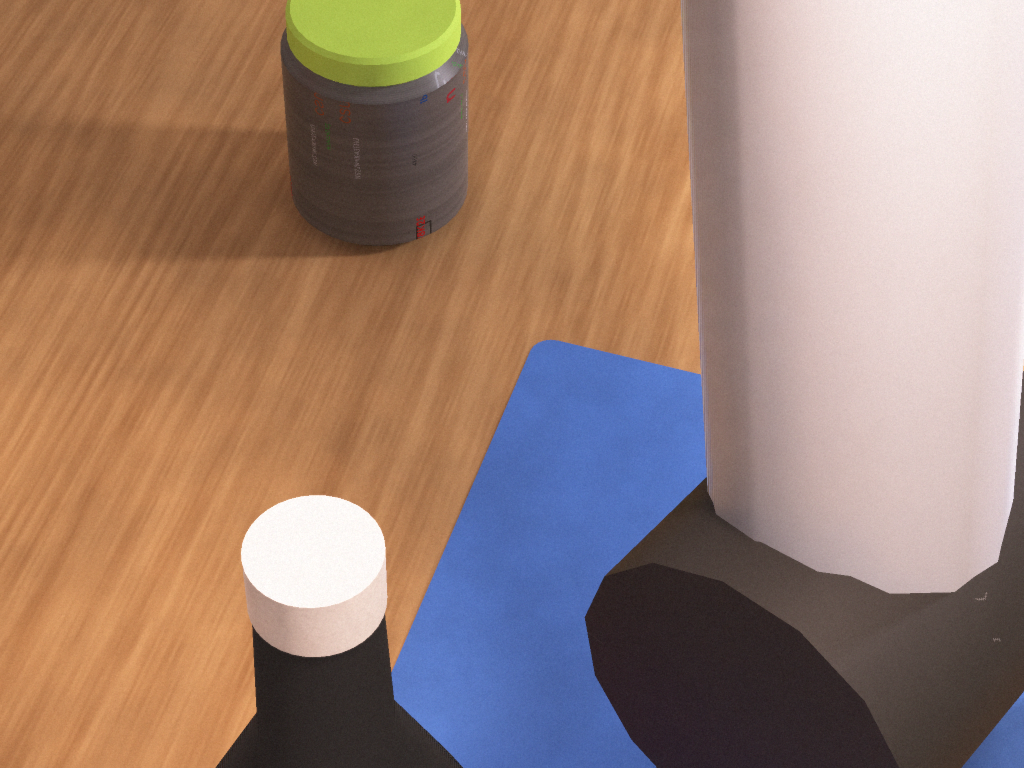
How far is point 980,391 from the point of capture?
0.489m

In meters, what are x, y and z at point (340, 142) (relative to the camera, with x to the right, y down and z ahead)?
(-0.072, -0.101, 0.902)

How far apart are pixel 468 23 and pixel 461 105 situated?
6.10 inches

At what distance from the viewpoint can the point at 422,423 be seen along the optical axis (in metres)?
0.879

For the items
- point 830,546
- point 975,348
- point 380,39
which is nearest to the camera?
point 975,348

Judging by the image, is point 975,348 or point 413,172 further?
point 413,172

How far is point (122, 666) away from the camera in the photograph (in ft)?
2.606

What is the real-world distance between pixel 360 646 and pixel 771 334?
0.373ft

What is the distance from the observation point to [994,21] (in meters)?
0.423

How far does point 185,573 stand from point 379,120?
0.206 meters

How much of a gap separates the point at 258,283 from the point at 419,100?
11.2 centimetres

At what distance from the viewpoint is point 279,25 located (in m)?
1.057

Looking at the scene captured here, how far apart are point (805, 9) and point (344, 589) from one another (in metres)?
0.149

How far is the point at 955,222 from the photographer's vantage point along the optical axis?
45.1 centimetres

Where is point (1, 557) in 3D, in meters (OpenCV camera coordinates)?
(-0.196, 0.067, 0.828)

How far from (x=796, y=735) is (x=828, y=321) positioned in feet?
0.396

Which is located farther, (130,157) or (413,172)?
(130,157)

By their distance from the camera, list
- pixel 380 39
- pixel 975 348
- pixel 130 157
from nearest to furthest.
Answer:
pixel 975 348 → pixel 380 39 → pixel 130 157

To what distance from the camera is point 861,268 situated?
0.456 metres

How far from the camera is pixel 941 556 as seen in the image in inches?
20.38

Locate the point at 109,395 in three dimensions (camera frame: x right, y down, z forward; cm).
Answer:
(-16.6, 0.5, 88.7)

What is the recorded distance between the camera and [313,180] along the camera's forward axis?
3.044 feet

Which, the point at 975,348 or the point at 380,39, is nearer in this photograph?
the point at 975,348
